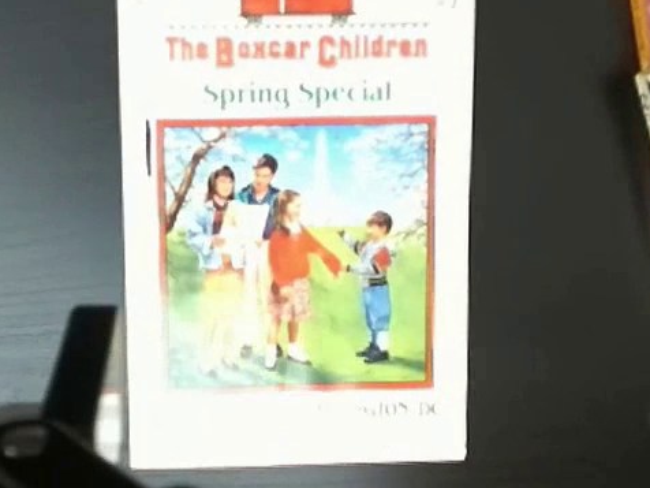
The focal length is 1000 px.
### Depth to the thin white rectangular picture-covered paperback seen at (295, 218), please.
15.7in

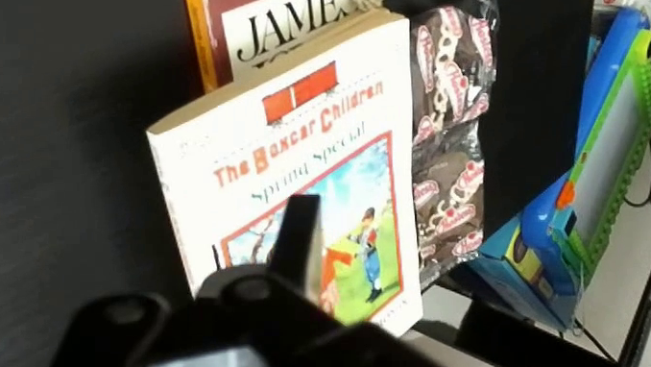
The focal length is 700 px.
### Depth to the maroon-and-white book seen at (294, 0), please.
12.6in

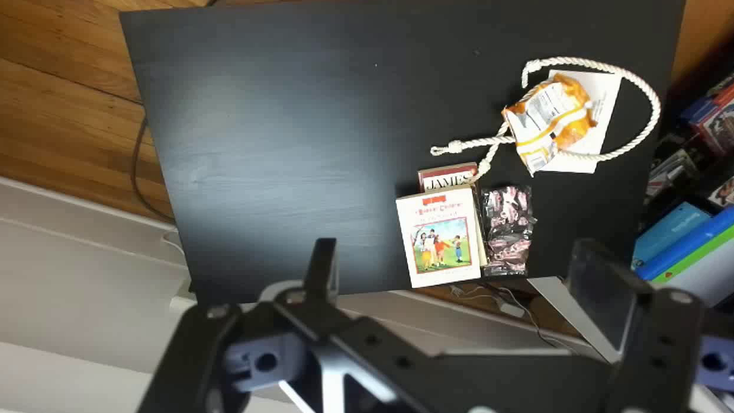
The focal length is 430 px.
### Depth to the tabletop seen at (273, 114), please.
29.1in

